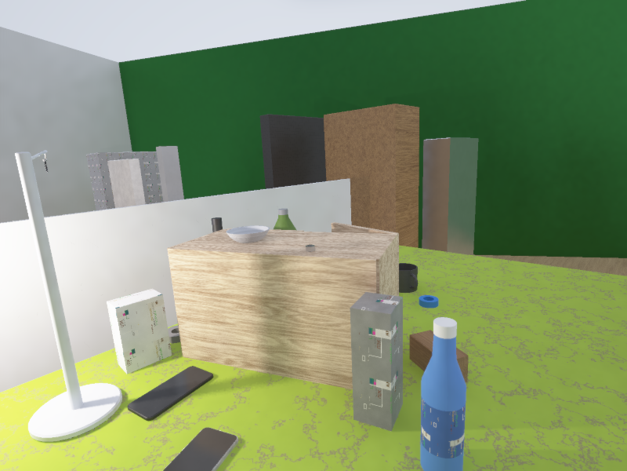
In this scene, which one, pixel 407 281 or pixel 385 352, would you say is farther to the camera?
pixel 407 281

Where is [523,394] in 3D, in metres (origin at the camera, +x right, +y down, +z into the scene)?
(0.399, 0.302, 0.684)

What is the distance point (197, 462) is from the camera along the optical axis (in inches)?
21.92

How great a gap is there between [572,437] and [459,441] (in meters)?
0.228

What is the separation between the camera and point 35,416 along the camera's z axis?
67.3cm

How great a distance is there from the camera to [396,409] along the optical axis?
63.0cm

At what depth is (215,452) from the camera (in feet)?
1.886

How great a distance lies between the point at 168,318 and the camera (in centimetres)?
127.7

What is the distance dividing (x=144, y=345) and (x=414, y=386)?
61.0 centimetres

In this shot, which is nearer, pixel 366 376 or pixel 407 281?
pixel 366 376

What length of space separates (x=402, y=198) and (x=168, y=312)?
146.1 centimetres

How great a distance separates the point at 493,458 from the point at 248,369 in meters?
0.500

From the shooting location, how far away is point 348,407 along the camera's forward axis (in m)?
0.675

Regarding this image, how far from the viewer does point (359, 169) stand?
2.238 meters

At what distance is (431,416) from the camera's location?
1.642ft

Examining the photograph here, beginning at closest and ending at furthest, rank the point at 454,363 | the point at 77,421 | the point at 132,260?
the point at 454,363 → the point at 77,421 → the point at 132,260

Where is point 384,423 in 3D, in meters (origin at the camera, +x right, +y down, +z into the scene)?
(0.121, 0.320, 0.613)

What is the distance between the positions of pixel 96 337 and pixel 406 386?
93.8 cm

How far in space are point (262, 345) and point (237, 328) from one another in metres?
0.070

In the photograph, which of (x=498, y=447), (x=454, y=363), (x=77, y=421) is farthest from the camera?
(x=77, y=421)

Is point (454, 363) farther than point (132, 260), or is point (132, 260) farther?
point (132, 260)

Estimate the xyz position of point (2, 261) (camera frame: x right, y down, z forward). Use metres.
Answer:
(-0.799, 0.067, 0.925)

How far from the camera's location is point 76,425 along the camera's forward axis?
64.5cm
